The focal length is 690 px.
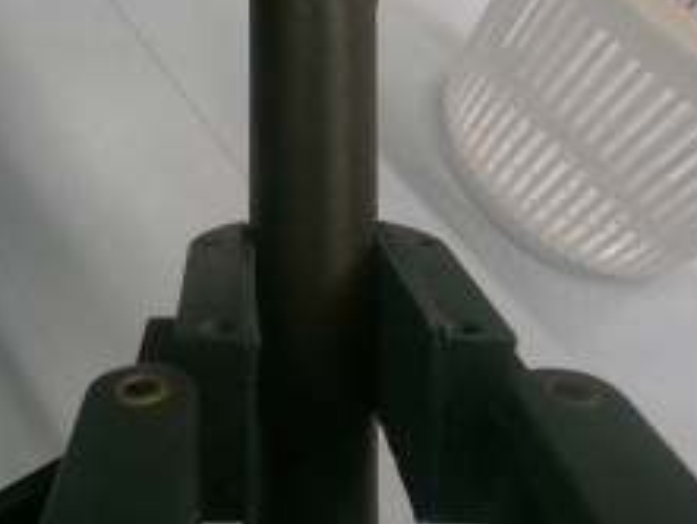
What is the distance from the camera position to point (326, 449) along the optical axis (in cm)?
8.9

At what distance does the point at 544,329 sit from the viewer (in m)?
0.265

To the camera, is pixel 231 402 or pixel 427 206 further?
pixel 427 206

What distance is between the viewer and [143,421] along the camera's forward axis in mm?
64

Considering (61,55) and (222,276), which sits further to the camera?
(61,55)

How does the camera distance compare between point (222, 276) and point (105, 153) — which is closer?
point (222, 276)

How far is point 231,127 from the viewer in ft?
0.863

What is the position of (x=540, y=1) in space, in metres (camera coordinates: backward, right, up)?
(-0.243, 0.064, 0.089)

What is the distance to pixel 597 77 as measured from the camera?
0.233 meters

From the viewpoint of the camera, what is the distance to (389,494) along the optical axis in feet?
0.685

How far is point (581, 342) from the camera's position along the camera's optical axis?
0.883ft

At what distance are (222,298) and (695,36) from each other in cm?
28.0

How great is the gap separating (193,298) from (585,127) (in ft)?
0.644

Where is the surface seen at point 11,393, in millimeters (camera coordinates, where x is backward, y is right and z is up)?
(-179, -93, -36)

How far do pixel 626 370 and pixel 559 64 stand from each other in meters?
0.114

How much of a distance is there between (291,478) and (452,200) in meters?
0.210

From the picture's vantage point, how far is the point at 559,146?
253 mm

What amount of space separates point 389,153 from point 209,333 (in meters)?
0.223

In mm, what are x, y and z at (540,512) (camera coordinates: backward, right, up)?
(-64, 17, -22)

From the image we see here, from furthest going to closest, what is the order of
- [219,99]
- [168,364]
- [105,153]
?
[219,99] > [105,153] > [168,364]

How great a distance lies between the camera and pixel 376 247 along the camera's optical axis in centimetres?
9.3

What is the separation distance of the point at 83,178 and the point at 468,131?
0.501 feet

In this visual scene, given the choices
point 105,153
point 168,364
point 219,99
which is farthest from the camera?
point 219,99
